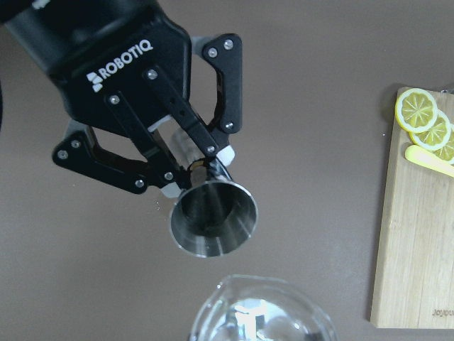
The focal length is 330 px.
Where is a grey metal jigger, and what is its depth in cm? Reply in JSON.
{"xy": [213, 216], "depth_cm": 19.7}
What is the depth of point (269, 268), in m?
0.436
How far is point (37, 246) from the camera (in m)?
0.387
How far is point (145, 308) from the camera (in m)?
0.410
